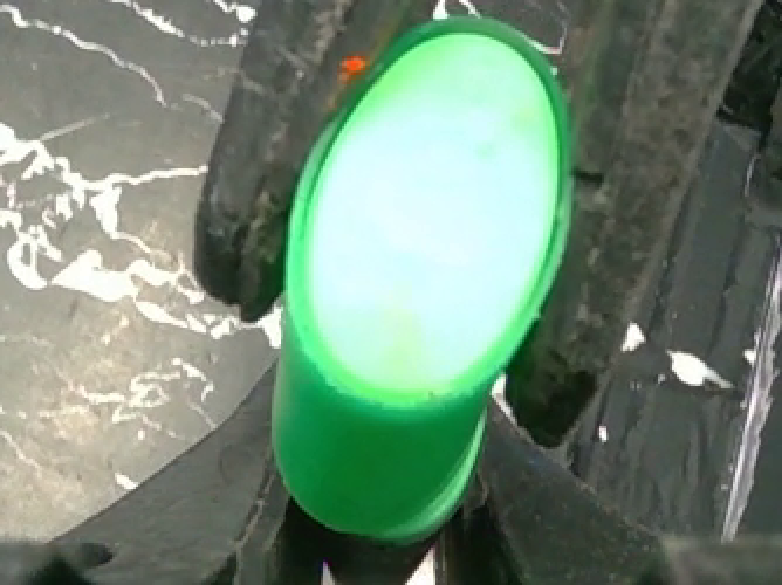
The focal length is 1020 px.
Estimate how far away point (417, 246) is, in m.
0.061
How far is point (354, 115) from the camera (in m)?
0.062
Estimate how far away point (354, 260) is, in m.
0.062
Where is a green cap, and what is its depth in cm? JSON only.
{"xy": [429, 221], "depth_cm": 6.1}
